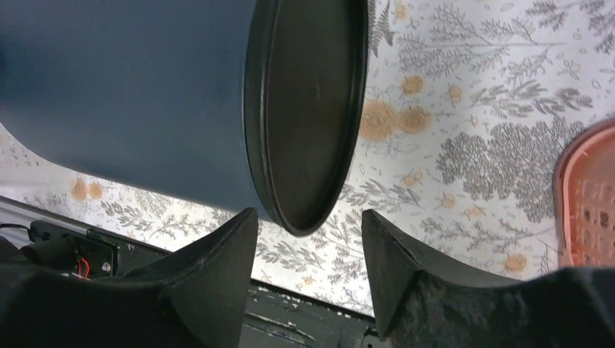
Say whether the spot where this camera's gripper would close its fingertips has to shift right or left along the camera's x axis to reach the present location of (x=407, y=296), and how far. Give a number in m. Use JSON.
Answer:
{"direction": "right", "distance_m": 0.027}

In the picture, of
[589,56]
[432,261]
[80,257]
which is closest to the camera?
[432,261]

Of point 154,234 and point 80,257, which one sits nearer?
point 154,234

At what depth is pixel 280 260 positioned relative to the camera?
0.419 metres

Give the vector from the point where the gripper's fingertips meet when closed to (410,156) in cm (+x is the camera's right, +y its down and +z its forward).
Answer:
(11.4, -4.2, 20.5)

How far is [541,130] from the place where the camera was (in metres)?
0.312

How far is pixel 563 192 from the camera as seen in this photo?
0.293 m

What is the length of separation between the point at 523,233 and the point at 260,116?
311 mm

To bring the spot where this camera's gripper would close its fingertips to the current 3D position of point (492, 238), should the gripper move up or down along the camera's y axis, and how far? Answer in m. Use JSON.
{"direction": "down", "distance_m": 0.048}

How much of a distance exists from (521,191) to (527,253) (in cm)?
6.6

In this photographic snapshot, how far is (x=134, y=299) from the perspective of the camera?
0.049 meters

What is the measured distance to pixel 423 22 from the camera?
335 mm

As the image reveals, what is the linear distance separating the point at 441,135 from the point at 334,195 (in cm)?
14.3

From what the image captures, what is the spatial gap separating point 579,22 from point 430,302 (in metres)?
0.366

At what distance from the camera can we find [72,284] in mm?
41

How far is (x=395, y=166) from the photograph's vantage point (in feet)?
1.181

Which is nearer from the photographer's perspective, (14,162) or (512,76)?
(512,76)

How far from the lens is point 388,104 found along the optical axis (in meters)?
0.356

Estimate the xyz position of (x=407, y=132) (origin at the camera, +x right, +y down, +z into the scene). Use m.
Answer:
(0.109, -0.051, 0.353)

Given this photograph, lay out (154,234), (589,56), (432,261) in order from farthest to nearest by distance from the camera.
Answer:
(154,234), (589,56), (432,261)

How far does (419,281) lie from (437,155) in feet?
0.978

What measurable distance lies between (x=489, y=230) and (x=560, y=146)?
0.108 m

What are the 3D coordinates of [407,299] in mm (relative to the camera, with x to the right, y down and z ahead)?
(26, 32, 83)

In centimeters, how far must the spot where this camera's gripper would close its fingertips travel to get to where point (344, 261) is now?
26.0

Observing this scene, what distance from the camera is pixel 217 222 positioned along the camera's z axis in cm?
44.5

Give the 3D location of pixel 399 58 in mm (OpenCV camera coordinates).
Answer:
(99, -133, 347)
